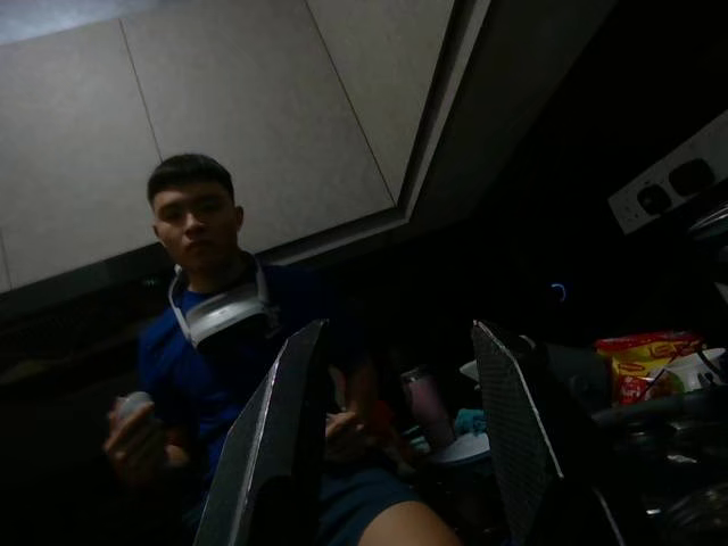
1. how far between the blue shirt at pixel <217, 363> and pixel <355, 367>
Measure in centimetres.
28.3 cm
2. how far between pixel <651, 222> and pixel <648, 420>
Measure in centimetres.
38.2 cm
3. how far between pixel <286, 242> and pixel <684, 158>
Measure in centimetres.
80.4 cm
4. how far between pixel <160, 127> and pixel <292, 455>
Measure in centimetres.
123.0 cm
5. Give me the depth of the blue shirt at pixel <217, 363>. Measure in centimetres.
89.1 cm
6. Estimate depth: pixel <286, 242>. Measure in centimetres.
111.8 cm
